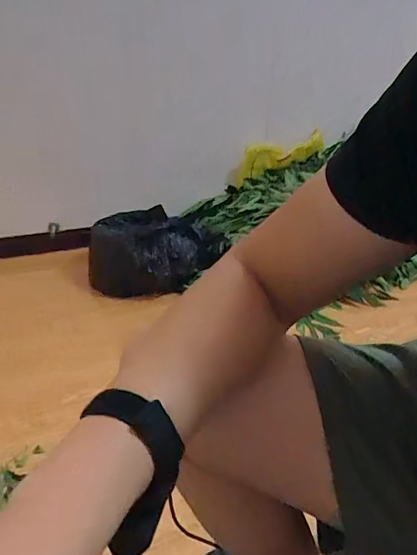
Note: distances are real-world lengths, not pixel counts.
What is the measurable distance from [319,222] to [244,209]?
1.238 meters

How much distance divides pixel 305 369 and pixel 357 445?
0.083 m

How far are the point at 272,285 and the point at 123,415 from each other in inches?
6.93

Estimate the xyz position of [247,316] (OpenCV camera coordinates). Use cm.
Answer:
(3.4, 3.4, 37.4)

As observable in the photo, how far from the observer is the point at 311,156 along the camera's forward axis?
1.785m

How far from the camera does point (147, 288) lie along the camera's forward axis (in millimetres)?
1361

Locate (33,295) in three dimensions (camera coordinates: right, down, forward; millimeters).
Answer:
(-522, 55, 1286)

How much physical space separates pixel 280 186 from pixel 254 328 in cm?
131.4

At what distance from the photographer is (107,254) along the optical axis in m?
1.310

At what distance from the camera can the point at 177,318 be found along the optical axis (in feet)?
1.140

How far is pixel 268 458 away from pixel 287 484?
0.032 meters

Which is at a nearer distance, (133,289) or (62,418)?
(62,418)

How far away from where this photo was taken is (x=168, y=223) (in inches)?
55.97

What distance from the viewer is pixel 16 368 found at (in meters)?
1.148

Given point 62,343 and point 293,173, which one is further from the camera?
point 293,173

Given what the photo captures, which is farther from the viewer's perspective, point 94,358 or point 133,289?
point 133,289

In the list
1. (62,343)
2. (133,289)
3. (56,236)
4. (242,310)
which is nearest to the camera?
(242,310)

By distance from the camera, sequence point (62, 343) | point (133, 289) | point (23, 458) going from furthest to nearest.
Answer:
point (133, 289) > point (62, 343) > point (23, 458)

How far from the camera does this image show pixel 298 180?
1.637m

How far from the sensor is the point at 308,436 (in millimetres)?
390

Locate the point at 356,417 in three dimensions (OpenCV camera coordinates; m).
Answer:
(0.135, 0.128, 0.394)

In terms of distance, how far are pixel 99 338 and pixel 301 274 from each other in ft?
3.215

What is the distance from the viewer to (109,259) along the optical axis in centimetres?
131.5
